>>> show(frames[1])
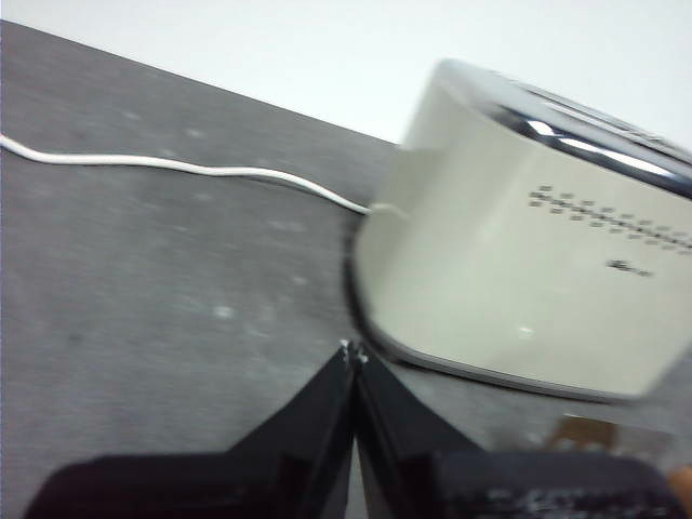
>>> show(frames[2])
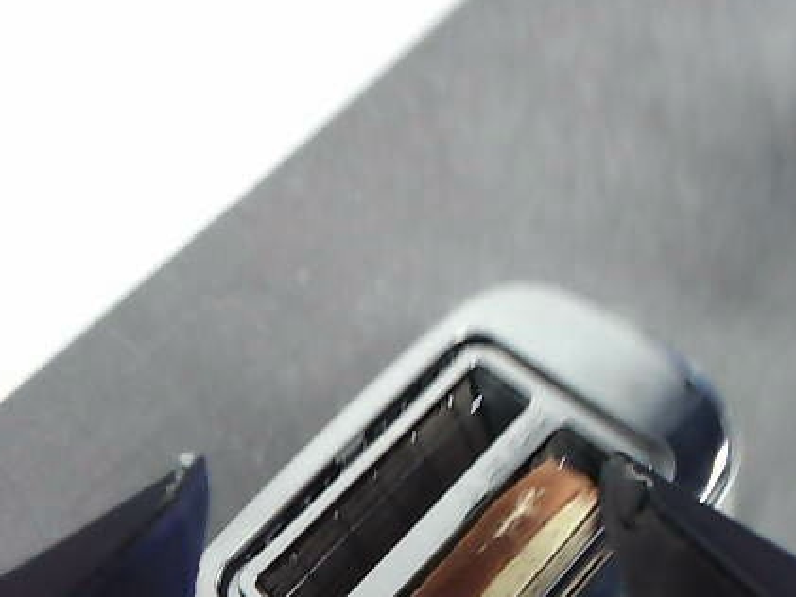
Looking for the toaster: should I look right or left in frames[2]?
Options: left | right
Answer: right
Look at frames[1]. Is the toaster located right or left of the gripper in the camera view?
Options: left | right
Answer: right
